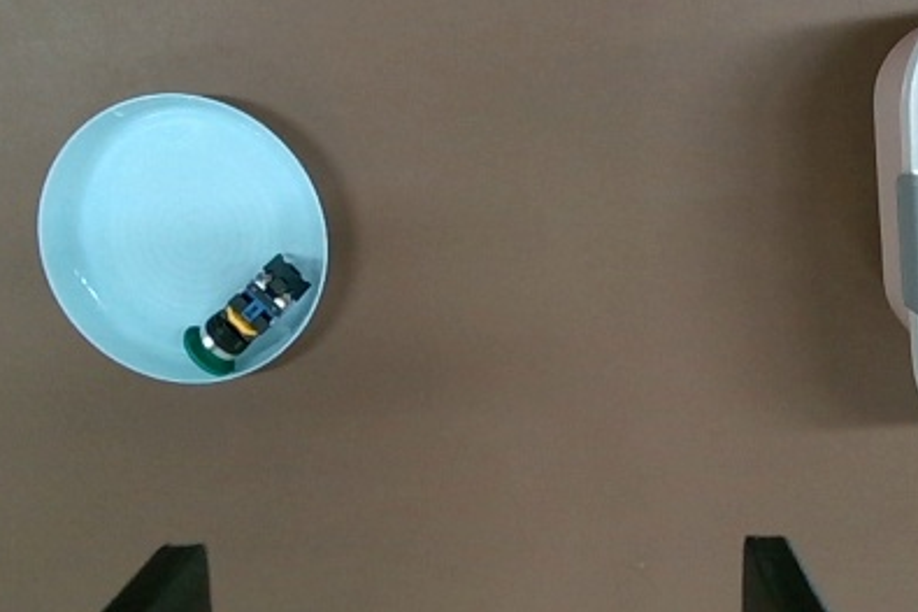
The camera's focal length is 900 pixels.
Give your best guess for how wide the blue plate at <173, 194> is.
around 18.8 cm

